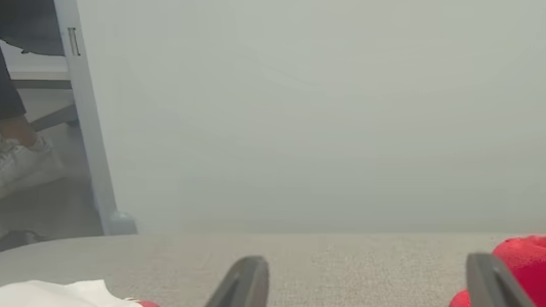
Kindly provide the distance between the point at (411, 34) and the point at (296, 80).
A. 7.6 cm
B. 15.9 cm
B.
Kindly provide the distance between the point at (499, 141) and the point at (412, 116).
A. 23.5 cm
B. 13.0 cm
B.
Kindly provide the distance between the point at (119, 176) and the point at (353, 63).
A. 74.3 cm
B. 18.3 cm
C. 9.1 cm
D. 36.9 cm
D.
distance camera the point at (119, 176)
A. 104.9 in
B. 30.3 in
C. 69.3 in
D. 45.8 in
B.
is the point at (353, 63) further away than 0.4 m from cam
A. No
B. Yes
B.
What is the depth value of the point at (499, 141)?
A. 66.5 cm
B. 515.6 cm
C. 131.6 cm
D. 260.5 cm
A.
